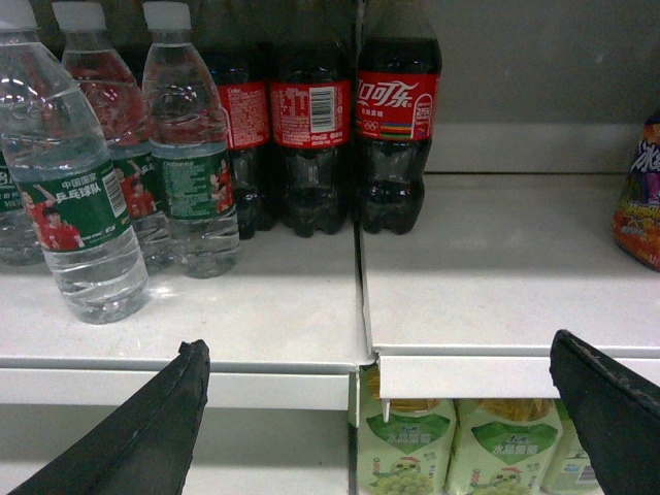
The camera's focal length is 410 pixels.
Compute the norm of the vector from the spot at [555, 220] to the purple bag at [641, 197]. 10.8 centimetres
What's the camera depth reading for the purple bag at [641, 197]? 38.0 centimetres
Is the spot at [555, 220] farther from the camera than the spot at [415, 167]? Yep
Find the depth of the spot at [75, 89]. 27.2 centimetres
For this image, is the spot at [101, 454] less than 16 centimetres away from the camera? Yep
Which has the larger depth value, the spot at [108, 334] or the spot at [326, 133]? The spot at [326, 133]
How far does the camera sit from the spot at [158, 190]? 35.9 centimetres
